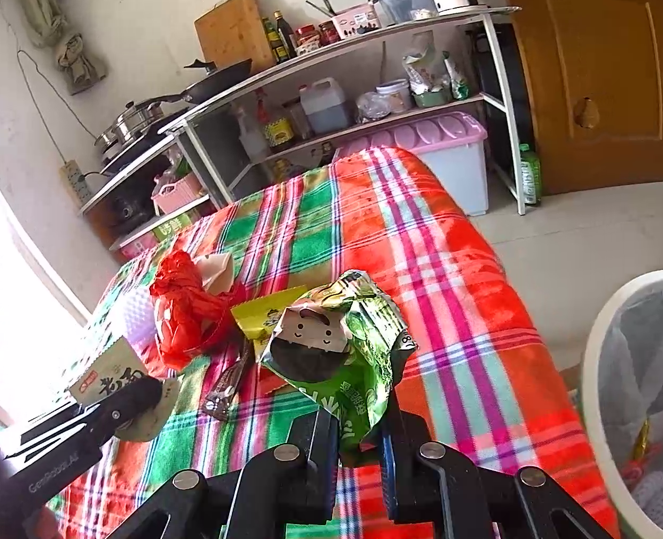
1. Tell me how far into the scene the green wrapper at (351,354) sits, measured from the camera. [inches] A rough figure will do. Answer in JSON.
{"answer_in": 4}
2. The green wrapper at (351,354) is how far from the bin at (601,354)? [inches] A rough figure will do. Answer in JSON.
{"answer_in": 8}
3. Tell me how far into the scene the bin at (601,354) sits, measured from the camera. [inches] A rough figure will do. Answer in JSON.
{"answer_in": 6}
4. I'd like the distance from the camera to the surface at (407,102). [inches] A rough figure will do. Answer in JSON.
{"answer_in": 44}
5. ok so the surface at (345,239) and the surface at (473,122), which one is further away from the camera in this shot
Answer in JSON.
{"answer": "surface at (473,122)"}
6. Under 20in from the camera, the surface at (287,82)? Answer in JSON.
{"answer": false}
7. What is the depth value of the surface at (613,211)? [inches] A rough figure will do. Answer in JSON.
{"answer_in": 33}
